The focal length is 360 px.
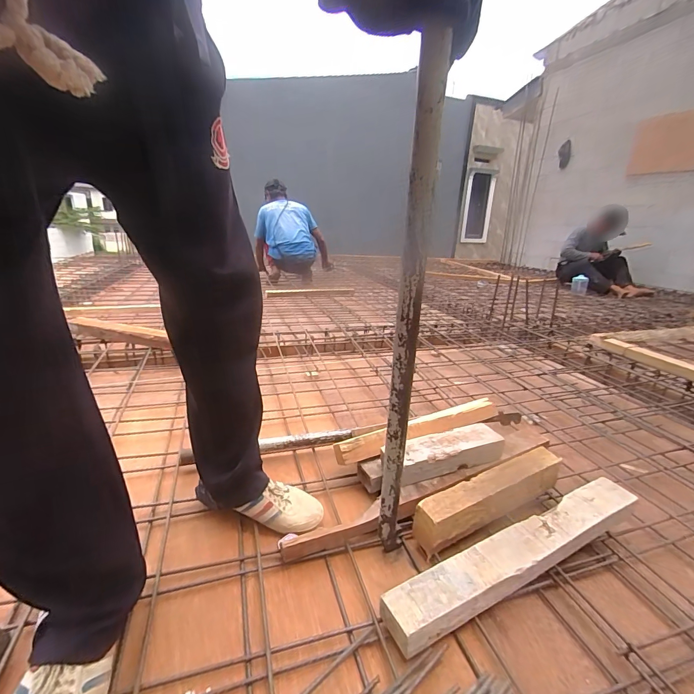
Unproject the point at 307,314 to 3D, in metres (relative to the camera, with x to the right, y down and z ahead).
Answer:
(-0.244, -0.203, 2.266)

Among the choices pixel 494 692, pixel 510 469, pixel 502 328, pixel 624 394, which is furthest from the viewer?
pixel 502 328

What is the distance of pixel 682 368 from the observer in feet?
4.957

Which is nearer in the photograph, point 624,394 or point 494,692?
point 494,692

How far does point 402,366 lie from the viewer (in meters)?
0.481

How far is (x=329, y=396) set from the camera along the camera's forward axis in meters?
1.182

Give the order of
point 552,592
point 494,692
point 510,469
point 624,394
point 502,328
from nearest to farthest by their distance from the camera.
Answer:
point 494,692, point 552,592, point 510,469, point 624,394, point 502,328

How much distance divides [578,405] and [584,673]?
1006 millimetres

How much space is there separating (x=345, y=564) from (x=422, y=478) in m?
0.215

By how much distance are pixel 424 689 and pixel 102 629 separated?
0.392 m

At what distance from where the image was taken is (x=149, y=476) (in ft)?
2.616

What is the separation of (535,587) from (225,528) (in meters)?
0.539

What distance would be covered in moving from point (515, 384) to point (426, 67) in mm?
1252

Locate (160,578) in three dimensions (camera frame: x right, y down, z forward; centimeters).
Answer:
(-28.7, 35.7, 56.2)

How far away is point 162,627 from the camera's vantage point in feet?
1.644

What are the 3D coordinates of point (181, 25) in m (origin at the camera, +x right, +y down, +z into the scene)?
(-0.174, -0.339, 0.383)

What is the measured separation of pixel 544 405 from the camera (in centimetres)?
119.7

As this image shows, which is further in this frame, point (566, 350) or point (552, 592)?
point (566, 350)

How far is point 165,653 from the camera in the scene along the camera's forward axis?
0.473 m

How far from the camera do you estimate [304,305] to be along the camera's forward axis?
2423mm

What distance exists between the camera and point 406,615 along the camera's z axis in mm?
484

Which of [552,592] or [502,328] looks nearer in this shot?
[552,592]

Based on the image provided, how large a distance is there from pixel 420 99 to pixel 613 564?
80.9cm
